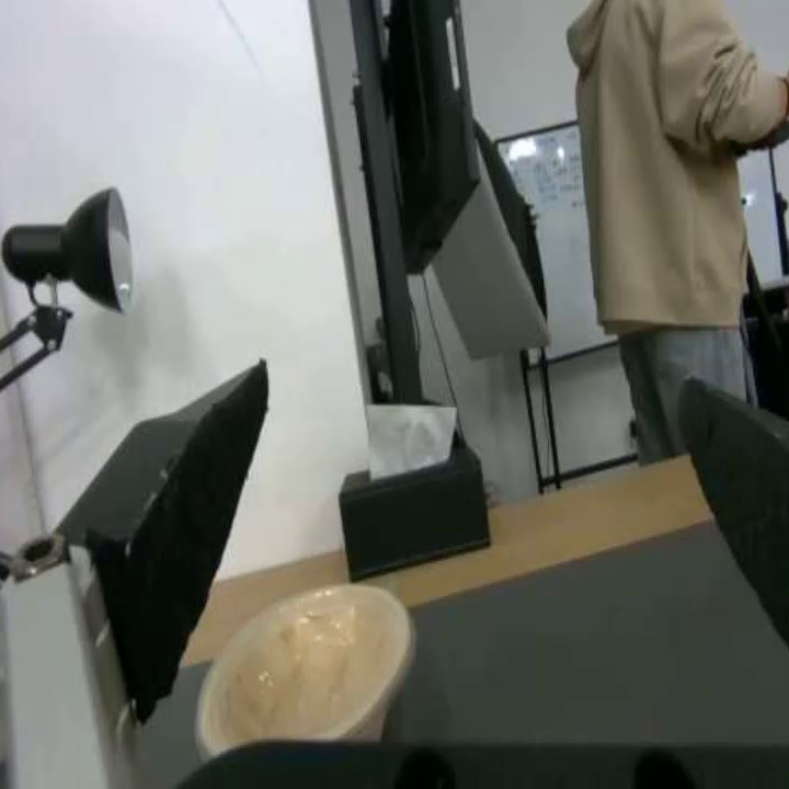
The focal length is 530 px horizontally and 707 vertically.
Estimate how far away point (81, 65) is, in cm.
83.7
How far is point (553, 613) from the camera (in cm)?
55.0
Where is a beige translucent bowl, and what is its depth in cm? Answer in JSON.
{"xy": [316, 670], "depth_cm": 46.8}
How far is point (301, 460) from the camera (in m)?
0.885
